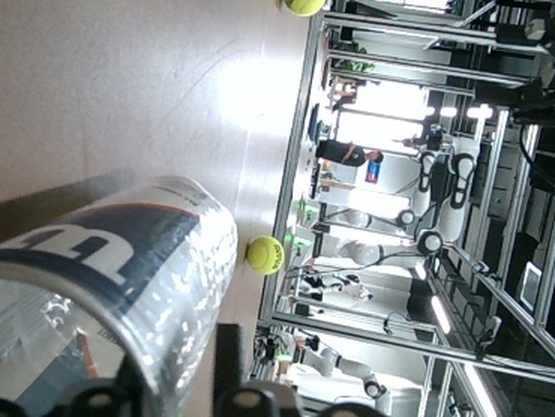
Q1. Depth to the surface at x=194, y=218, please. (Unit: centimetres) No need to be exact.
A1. I'd say 21 cm.

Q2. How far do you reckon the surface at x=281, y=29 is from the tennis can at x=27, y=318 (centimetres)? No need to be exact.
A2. roughly 90 cm

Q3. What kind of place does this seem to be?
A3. A robotics lab or workshop

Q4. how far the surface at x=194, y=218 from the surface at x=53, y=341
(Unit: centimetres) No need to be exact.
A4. About 7 cm, straight-line.

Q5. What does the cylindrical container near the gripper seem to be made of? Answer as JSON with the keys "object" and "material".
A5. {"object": "cylindrical container", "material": "clear plastic"}

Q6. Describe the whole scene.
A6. The view is turned on its side and shows a pale tabletop with a clear, labeled cylindrical container close to the camera and yellow-green tennis balls farther away. Beyond the table is a bright room with metal framing, several white robot arms and a person in dark clothing.

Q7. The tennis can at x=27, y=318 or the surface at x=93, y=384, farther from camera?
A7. It's the tennis can at x=27, y=318.

